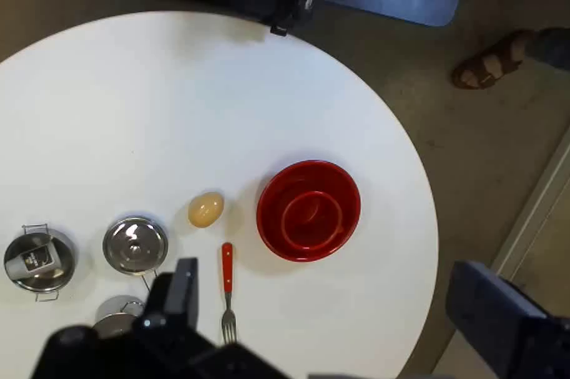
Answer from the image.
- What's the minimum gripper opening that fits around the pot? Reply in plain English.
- The span of the pot from edge to edge is 10.0 centimeters.
